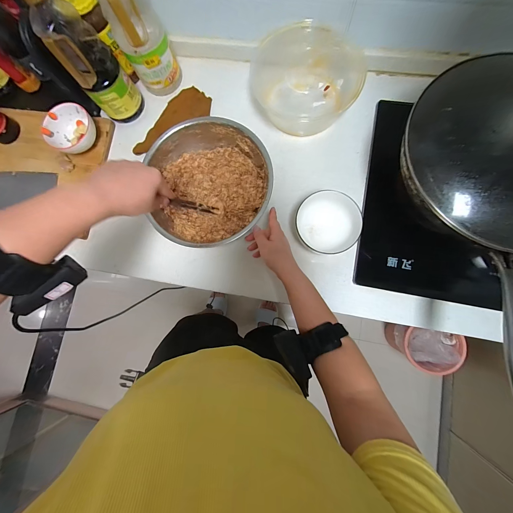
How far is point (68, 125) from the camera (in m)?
0.533
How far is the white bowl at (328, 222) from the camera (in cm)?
50.3
